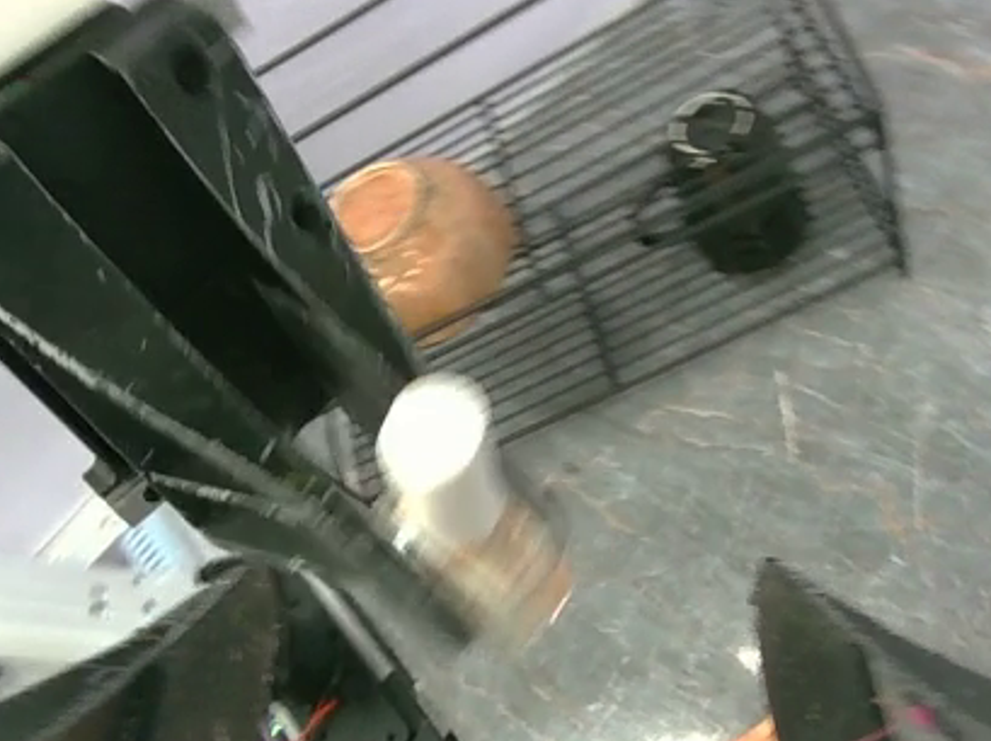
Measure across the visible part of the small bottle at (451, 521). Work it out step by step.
Physical size ~ 2.3 cm
Opposite edges: (403, 548), (516, 487)
Size in the image = sqrt((516 - 403)**2 + (548 - 487)**2) = 128 px
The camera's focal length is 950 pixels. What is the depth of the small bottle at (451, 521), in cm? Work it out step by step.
Depth = focal length * physical size / size in the image = 950 * 2.3 / 128 = 17.1 cm
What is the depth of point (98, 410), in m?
0.18
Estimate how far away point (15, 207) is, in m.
0.16
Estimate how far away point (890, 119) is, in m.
0.69
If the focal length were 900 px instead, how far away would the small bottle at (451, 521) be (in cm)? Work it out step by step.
Depth = focal length * physical size / size in the image = 900 * 2.3 / 128 = 16.2 cm
